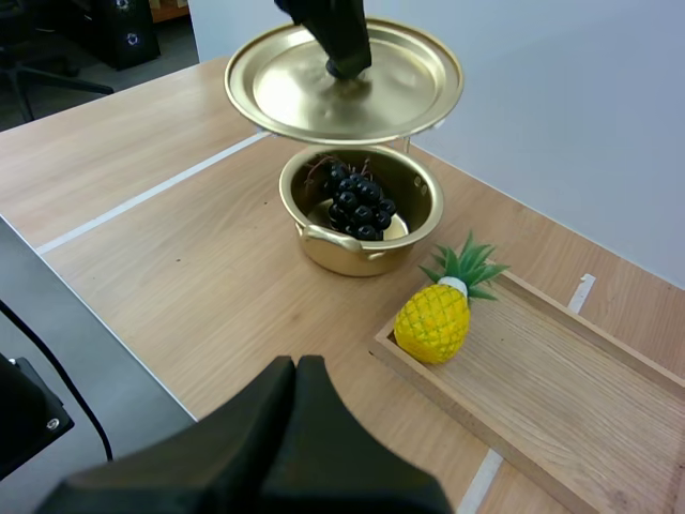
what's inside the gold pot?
a bunch of dark grapes
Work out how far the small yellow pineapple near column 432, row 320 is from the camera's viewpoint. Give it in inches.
About 13 inches
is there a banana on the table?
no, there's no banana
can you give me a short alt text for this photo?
a robot gripper holds a lid above a pot on a wooden table, with a tray nearby.
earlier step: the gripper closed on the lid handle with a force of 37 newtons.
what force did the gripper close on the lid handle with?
37 newtons
